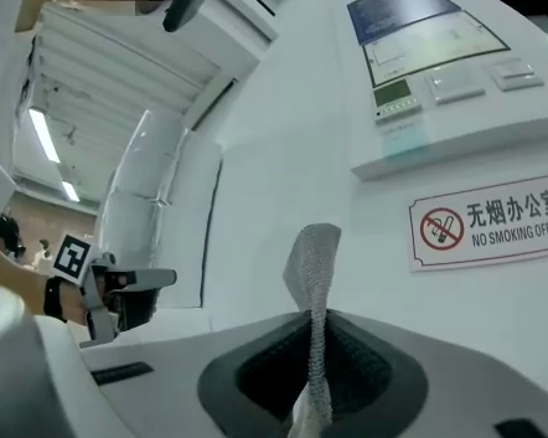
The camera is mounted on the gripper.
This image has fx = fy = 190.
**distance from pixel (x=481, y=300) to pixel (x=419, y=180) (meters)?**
0.211 meters

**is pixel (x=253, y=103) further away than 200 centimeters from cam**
no

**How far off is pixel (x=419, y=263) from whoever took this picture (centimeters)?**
21.9 centimeters

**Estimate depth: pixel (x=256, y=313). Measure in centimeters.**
45.2 centimeters

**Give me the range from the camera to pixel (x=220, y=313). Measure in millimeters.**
570 millimeters

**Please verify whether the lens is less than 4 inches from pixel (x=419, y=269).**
no

